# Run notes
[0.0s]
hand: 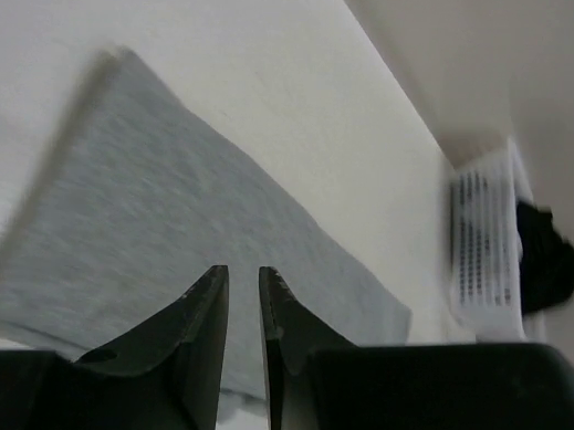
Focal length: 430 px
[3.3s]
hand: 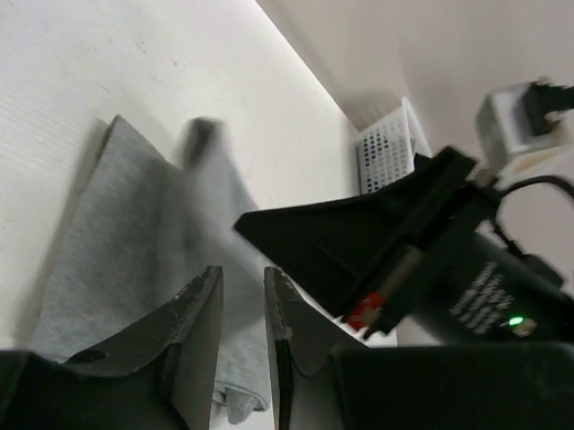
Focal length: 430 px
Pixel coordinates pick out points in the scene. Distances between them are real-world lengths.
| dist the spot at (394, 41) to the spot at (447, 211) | 0.561 metres |
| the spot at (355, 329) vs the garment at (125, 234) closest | the spot at (355, 329) |
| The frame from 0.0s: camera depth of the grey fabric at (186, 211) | 0.288 metres |
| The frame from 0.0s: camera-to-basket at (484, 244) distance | 0.713 metres |
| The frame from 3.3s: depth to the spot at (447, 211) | 0.205 metres |
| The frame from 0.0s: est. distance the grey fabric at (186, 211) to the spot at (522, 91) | 0.602 metres |
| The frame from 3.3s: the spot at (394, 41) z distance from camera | 0.688 metres |
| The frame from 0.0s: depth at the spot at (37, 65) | 0.220 metres |
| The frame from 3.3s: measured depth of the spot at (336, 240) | 0.219 metres |
